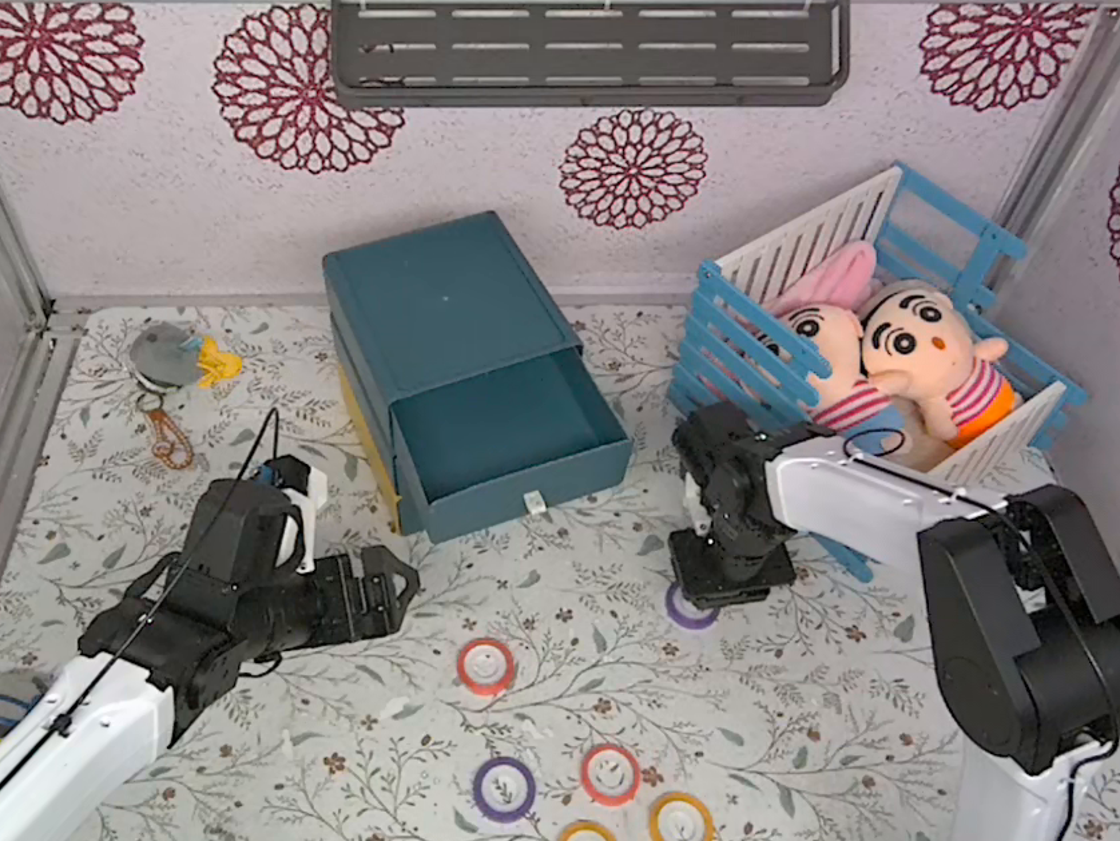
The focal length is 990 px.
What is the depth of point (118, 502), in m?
1.059
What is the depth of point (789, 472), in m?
0.704
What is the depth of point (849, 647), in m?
0.952
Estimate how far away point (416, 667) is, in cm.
94.0
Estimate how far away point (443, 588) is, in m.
0.991
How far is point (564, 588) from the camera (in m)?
0.993
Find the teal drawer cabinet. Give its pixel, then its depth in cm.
(472, 389), 86.4 cm
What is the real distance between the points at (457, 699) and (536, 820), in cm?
12.7
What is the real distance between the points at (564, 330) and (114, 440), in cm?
53.5
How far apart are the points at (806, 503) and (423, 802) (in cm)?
42.2
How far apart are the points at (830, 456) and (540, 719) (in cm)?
37.8
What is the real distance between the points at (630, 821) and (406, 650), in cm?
25.1
